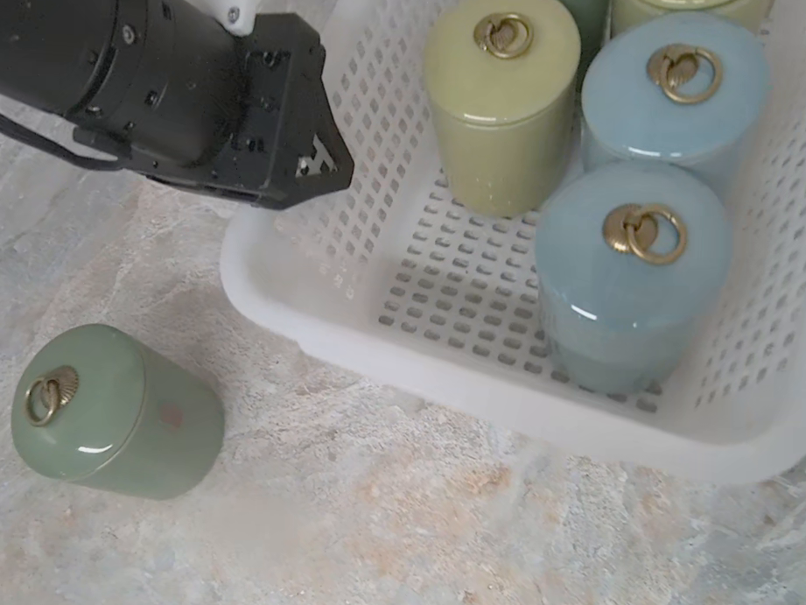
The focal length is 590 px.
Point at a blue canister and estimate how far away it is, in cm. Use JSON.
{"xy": [633, 231], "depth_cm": 24.3}
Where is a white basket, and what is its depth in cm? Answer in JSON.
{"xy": [399, 282], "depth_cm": 37.5}
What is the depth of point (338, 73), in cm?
31.1
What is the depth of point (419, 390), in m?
0.263
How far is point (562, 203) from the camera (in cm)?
26.0
